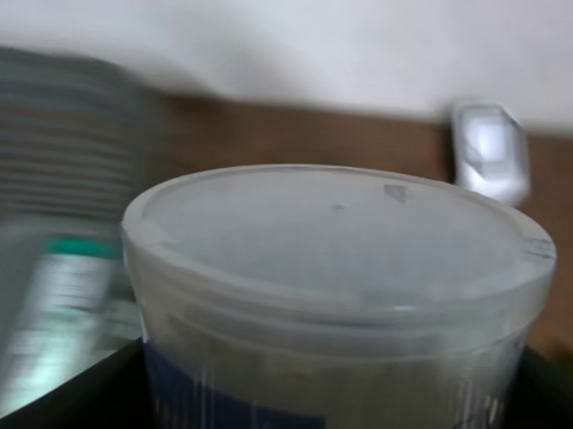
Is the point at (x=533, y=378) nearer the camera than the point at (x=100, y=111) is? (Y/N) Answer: Y.
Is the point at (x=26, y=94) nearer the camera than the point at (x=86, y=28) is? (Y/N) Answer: Y.
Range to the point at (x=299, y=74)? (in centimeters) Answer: 56.4
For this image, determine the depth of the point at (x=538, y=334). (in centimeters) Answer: 48.7
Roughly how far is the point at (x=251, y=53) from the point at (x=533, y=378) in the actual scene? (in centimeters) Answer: 54.2
